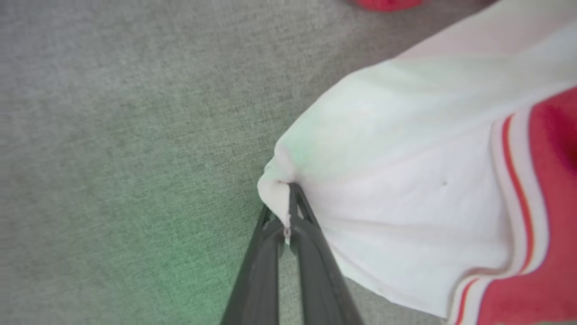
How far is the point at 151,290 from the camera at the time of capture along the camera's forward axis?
109 mm

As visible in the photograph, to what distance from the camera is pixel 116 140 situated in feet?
0.31

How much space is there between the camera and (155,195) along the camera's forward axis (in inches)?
3.96

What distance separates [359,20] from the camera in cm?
9.8

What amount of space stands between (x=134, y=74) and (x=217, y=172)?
2.14 inches

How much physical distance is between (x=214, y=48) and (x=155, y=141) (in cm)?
4.8

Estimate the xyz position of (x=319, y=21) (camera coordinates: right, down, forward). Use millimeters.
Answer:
(14, -60, 97)

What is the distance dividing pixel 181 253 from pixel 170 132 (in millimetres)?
58

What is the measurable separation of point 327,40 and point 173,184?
0.312 ft

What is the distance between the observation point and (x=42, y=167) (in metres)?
0.09

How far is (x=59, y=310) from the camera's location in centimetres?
10.6

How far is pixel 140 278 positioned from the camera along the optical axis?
4.20 inches

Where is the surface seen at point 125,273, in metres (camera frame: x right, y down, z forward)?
(-0.080, 0.057, 0.105)

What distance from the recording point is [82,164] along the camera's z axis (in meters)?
0.10

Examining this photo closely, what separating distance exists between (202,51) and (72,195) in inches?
3.45

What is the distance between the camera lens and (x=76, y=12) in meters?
0.09

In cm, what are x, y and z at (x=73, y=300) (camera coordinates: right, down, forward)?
(-10.9, 7.3, 10.6)

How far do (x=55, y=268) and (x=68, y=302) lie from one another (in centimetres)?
2.0
